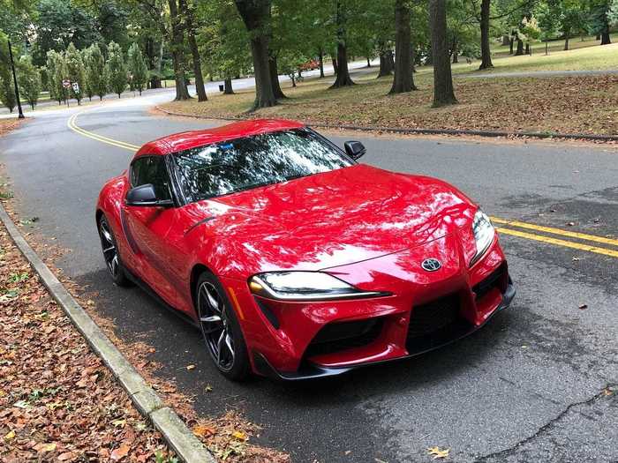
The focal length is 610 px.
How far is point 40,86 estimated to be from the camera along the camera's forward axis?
64375 millimetres

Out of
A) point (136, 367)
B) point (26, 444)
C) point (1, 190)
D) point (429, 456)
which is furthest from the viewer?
point (1, 190)

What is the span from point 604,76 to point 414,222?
19.8 m

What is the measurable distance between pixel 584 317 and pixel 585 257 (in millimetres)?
1253

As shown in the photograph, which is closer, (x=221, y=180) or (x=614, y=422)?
(x=614, y=422)

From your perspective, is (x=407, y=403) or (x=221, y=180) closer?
(x=407, y=403)

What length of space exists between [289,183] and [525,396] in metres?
2.38

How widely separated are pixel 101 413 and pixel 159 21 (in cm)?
4652

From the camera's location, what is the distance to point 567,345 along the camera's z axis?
385 centimetres

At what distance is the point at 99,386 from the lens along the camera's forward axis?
169 inches

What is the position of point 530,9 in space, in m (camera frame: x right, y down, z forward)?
(21.21, -21.33, 58.44)

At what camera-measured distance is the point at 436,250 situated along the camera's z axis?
3.60 m

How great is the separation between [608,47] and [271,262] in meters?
57.0

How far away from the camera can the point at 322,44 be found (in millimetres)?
34469

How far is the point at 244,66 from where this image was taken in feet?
129

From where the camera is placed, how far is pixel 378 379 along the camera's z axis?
3770 mm

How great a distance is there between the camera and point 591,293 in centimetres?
456

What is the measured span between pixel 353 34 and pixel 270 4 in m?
9.87

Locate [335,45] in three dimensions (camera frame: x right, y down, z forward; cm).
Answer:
(161, -1115, 3647)

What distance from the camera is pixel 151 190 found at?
4.79 meters

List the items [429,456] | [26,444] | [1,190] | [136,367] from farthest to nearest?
[1,190], [136,367], [26,444], [429,456]

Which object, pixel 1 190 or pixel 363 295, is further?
pixel 1 190

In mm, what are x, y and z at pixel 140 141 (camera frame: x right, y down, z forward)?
(-5778, -3094, 20938)
